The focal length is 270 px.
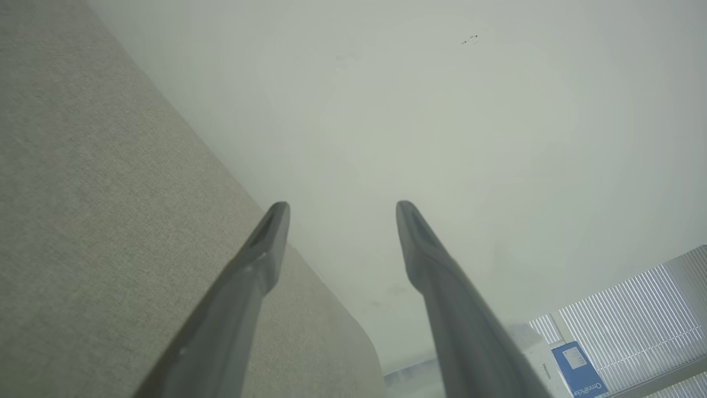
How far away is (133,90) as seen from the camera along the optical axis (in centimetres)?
31.2

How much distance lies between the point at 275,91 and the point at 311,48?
106 millimetres

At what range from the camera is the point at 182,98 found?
515 millimetres

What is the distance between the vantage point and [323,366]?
0.40 m

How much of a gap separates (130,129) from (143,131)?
1.8 centimetres

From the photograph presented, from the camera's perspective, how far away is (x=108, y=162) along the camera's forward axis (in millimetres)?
232

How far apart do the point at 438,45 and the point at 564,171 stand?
0.53 m

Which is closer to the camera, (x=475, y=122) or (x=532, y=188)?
(x=475, y=122)

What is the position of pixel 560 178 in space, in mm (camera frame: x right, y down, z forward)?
(597, -33, 752)

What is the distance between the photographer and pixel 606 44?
570mm

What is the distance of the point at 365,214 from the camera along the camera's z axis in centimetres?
72.5

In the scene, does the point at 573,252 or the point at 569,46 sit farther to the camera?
the point at 573,252

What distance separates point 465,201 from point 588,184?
39.3 centimetres

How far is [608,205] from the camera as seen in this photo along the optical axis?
815 mm

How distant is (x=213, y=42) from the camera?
0.48 metres

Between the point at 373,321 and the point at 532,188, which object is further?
the point at 373,321

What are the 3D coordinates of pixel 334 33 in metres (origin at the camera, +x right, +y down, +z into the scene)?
(-0.030, -0.293, 0.501)
